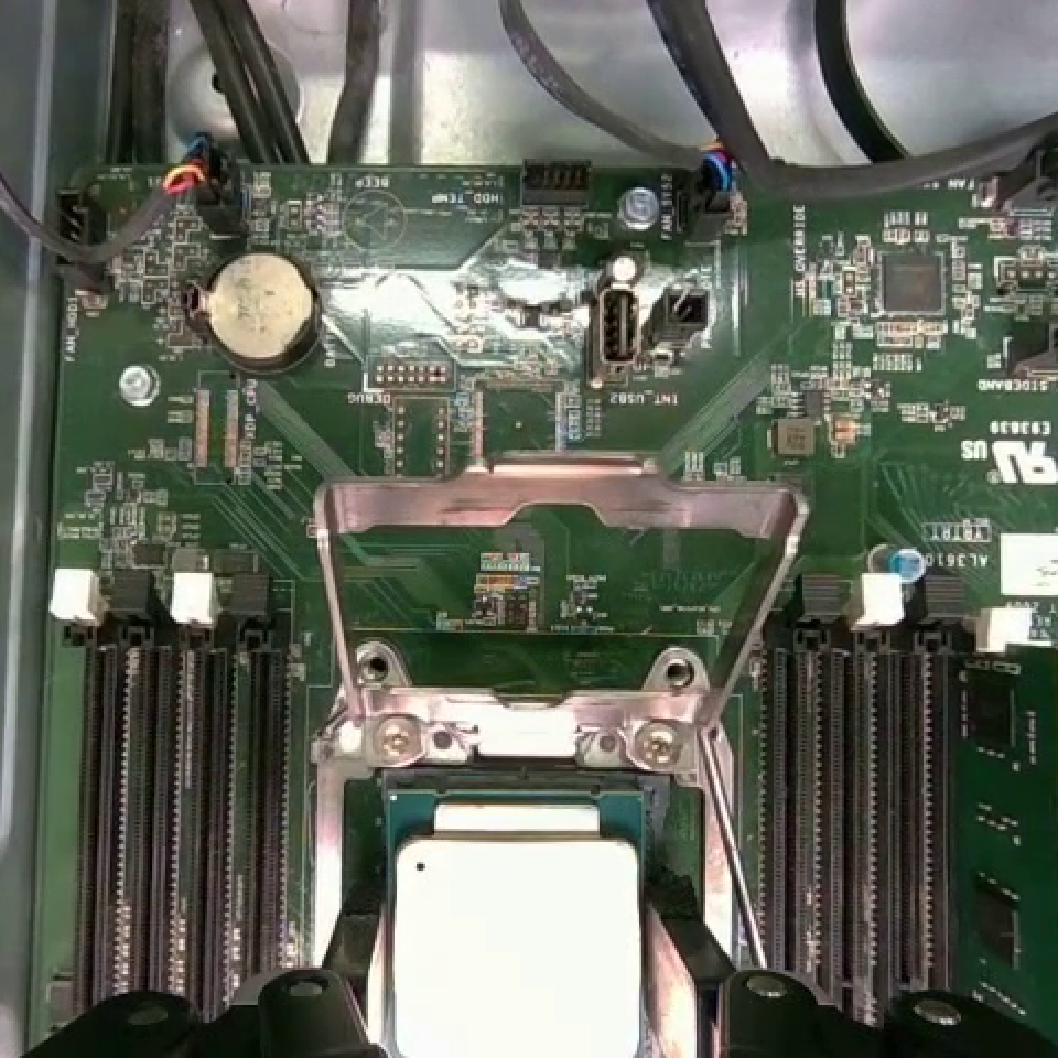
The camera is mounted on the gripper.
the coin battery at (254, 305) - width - 2.2 cm
